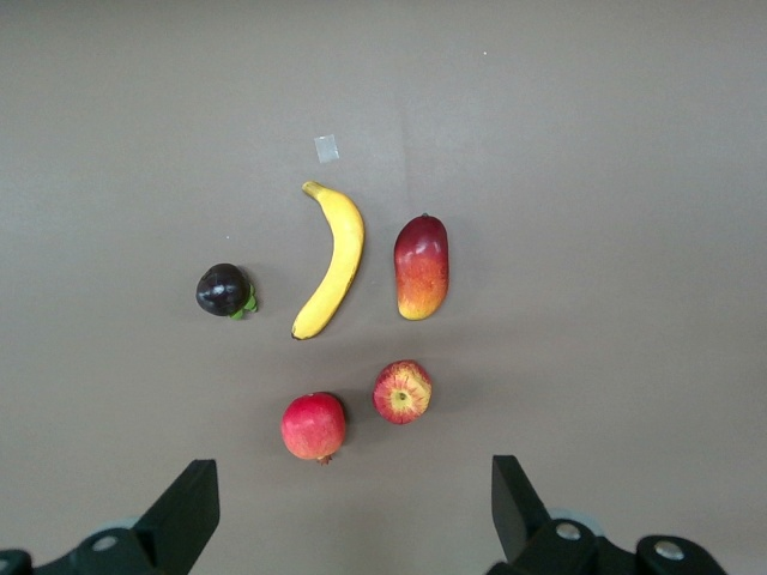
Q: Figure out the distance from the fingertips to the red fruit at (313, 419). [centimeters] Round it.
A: Roughly 39 cm.
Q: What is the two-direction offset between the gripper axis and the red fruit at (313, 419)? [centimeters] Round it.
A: Left 8 cm, then down 12 cm.
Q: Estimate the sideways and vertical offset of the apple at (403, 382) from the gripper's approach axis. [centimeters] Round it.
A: Right 3 cm, then down 7 cm.
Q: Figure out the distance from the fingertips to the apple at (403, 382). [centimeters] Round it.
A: Roughly 38 cm.
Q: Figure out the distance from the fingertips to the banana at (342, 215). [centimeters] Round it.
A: Roughly 40 cm.
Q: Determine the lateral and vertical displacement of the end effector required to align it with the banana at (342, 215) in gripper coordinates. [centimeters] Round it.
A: Left 4 cm, then up 12 cm.
